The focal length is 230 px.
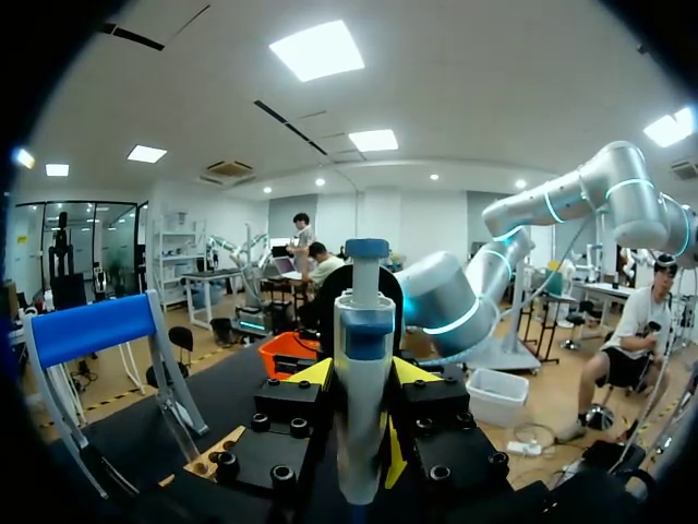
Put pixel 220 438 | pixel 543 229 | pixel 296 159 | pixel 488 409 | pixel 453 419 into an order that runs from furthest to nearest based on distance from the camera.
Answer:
pixel 543 229
pixel 296 159
pixel 488 409
pixel 220 438
pixel 453 419

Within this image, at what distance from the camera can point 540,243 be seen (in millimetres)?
4351

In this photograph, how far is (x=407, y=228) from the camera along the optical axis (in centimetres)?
516.9

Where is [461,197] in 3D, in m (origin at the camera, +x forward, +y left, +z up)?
(4.803, -2.361, 1.756)

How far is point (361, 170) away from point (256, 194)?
9.993 feet

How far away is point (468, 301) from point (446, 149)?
3481 millimetres

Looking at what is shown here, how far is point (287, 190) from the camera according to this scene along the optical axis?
206.29 inches

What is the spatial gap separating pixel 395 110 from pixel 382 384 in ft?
9.00

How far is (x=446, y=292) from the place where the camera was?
0.30 meters

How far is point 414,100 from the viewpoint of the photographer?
1.85 m

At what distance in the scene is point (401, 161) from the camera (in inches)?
138.31

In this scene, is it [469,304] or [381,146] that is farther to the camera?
[381,146]

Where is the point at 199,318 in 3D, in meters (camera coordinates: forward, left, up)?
(3.036, 2.595, -0.731)

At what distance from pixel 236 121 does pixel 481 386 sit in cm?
356.3

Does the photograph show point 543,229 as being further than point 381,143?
Yes

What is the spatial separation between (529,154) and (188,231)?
20.912 feet

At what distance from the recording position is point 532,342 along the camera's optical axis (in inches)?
89.16

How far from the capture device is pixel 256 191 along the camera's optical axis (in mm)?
5106

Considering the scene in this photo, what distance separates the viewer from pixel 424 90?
5.356 feet

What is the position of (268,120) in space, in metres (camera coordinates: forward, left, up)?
(2.136, 1.068, 1.787)

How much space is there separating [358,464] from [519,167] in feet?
14.53

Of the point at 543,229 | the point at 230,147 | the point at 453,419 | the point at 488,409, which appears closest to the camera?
the point at 453,419

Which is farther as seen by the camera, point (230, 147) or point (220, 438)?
point (230, 147)
